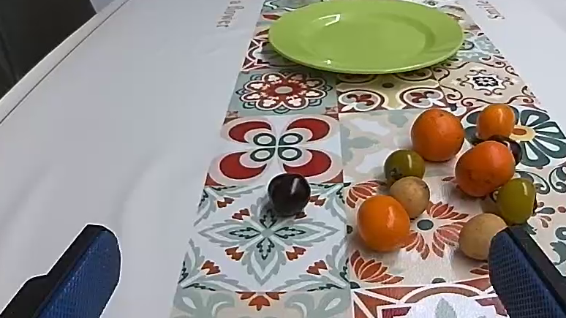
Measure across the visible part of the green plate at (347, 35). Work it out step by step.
Physical size ≈ 21.3 cm
Edges: (269, 35), (462, 35)
Size in the image = 462 - 269 = 193 px
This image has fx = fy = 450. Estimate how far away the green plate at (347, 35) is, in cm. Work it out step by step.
Depth = focal length * physical size / size in the image = 450 * 21.3 / 193 = 49.7 cm
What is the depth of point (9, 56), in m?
0.91
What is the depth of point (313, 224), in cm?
27.4
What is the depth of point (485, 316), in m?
0.20
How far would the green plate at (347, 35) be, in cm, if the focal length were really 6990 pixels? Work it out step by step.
Depth = focal length * physical size / size in the image = 6990 * 21.3 / 193 = 771.4 cm
